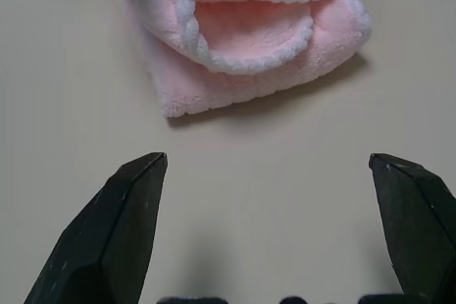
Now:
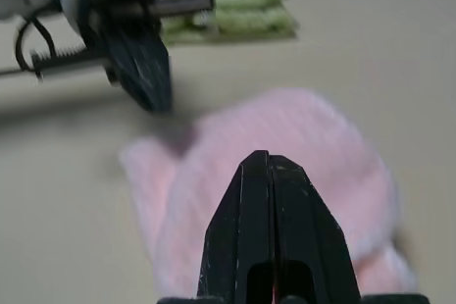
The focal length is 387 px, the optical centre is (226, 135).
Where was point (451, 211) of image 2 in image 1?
out of view
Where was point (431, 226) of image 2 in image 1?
[383, 1]
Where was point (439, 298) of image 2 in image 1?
[382, 48]
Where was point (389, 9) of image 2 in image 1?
out of view
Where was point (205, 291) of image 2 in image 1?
on the gripper
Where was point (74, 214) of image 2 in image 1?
out of view
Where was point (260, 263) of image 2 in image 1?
on the gripper
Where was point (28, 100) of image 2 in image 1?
out of view
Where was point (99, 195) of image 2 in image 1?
out of view
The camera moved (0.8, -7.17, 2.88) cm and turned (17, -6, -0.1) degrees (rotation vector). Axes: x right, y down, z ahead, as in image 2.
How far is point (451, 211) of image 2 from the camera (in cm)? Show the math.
Match in image 1: out of view, so can't triangulate
Estimated depth ≈ 26.0 cm
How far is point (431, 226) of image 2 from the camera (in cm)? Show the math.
Match in image 1: (383, 1)
Lens distortion: small
With the camera's turn undone = (383, 1) rotated by (-17, 6, 0.1) degrees = (422, 118)
Parallax in y = 118 − 226 = -108 px
Pixels from centre = 118 − 135 = -17 px
Depth = (focal length × move down − pixels from centre × move ahead) ÷ parallax = (387 × (-7.17) − (-17) × 2.88) ÷ (-108) = (-2774.79 − (-48.96)) ÷ (-108) = -2725.83 ÷ (-108) = 25.2 cm
